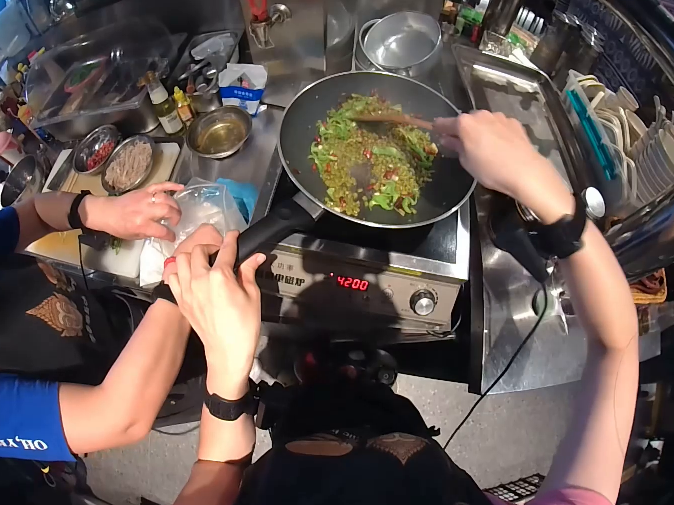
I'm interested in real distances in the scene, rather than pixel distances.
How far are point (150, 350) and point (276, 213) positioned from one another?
0.22 m

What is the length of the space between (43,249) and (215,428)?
0.69 meters

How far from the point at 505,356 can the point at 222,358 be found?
16.93 inches

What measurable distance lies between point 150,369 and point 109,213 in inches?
9.99

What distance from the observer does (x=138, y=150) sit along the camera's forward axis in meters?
0.57

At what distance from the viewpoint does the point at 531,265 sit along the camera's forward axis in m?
0.26

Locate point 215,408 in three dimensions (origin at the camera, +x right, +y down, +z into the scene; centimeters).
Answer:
(-12.6, 17.0, 28.0)

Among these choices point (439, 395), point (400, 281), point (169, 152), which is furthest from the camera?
point (439, 395)

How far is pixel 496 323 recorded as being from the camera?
1.494 feet

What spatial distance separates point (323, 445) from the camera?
0.29 meters

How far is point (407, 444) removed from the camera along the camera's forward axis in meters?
0.29

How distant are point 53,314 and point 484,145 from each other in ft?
1.82

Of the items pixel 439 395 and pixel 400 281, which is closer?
pixel 400 281

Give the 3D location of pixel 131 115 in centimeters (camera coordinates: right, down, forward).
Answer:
(-54.4, -36.6, 62.0)

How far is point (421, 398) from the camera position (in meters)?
1.28

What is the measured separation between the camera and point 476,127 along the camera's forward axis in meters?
0.26

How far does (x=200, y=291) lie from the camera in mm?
265

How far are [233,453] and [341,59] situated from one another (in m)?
0.84

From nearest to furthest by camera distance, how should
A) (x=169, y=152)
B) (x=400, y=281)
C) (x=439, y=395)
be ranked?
(x=400, y=281) → (x=169, y=152) → (x=439, y=395)

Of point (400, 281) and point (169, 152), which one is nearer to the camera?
point (400, 281)

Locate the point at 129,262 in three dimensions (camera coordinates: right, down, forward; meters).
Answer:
(-0.430, 0.025, 0.531)

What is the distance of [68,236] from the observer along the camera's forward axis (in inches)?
21.36
